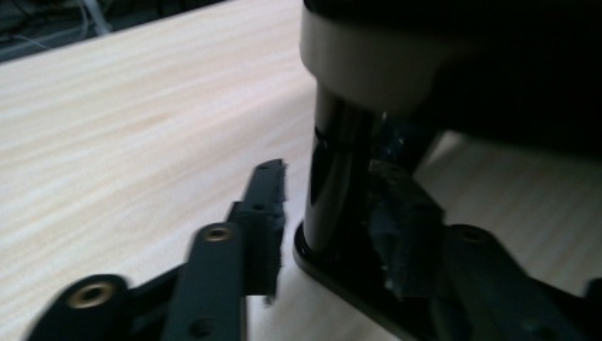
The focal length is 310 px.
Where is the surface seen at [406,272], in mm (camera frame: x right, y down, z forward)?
(27, 26, 78)

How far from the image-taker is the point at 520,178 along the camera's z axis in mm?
165

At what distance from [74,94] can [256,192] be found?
0.18 m

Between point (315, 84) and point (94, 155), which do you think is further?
point (315, 84)

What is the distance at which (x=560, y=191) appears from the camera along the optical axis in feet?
0.53

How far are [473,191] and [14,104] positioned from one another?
0.27 meters

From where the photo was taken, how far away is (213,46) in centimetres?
23.5

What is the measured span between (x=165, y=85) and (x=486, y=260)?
8.08 inches

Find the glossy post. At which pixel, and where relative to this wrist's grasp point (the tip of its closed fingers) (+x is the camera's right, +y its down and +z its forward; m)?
(338, 176), offset (0.000, -0.006, -0.033)

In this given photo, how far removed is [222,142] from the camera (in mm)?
175

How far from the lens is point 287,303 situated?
0.406 feet

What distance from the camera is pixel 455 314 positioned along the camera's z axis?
66mm

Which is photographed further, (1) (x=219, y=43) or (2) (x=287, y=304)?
(1) (x=219, y=43)

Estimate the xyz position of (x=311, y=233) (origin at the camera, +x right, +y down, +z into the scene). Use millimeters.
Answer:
(3, 20, 98)

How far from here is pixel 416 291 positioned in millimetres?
79

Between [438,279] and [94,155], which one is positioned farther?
[94,155]

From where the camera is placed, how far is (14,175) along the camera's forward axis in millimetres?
158

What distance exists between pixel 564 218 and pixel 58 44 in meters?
1.74
